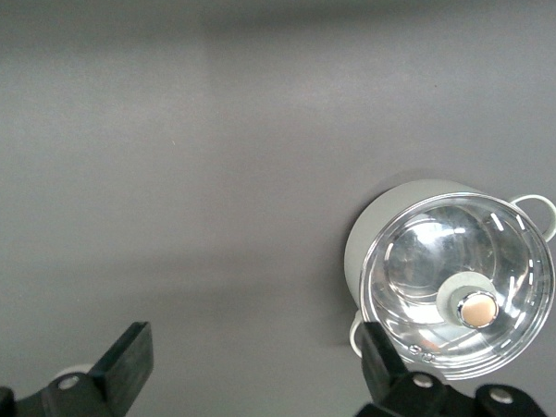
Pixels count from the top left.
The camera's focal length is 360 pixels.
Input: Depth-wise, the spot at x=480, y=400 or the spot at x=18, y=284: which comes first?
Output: spot at x=480, y=400
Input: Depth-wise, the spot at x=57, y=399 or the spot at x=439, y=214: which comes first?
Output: spot at x=57, y=399
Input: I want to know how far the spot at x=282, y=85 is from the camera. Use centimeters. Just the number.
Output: 53.4
